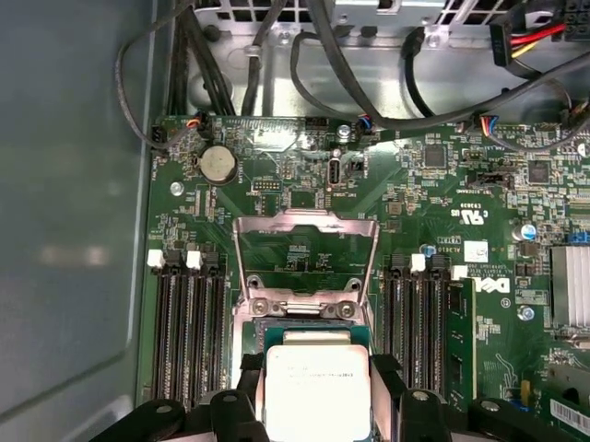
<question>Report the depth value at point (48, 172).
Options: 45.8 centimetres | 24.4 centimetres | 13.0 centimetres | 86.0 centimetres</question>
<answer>13.0 centimetres</answer>
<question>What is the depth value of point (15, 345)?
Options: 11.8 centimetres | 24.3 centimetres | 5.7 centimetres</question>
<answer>11.8 centimetres</answer>
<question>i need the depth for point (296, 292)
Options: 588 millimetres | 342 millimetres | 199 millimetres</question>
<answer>199 millimetres</answer>
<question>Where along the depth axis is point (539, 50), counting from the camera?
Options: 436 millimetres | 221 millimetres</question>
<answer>221 millimetres</answer>
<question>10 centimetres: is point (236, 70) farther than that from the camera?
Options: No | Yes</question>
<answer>Yes</answer>
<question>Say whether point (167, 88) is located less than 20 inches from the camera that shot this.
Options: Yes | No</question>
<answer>Yes</answer>
